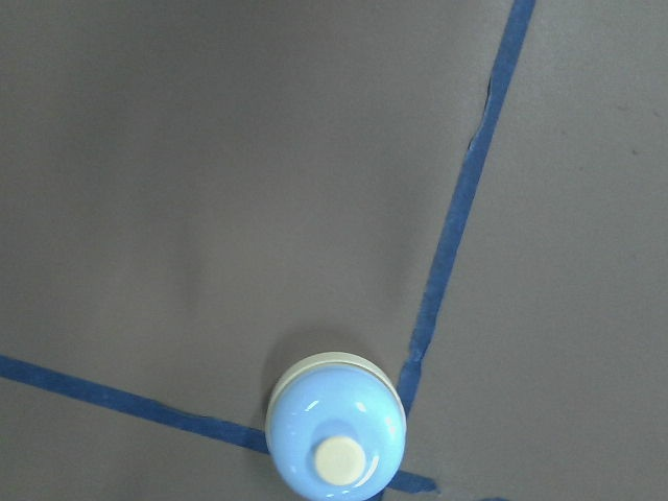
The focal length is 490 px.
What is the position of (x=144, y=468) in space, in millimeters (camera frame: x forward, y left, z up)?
(230, 90, -102)

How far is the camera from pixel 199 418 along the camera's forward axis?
230mm

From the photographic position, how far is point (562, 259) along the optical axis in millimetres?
236

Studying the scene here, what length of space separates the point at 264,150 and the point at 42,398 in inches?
6.09

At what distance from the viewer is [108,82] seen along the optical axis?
0.219 m

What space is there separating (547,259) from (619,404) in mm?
83

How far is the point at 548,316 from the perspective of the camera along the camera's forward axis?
23.7 cm

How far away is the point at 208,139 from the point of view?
223mm

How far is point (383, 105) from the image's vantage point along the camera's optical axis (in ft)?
0.744

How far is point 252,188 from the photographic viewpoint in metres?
0.226

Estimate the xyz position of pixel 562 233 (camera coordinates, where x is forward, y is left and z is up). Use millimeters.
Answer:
(235, -110, 10)

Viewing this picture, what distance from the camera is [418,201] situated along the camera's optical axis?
0.230 meters

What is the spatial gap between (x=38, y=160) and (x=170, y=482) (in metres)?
0.162

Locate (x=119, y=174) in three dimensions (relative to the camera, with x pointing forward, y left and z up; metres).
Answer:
(0.222, 0.098, 0.036)

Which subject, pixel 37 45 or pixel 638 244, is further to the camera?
pixel 638 244

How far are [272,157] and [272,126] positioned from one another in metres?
0.014

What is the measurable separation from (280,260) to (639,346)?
0.183 m

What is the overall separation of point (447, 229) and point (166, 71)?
149 millimetres

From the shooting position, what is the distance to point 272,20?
0.728 feet
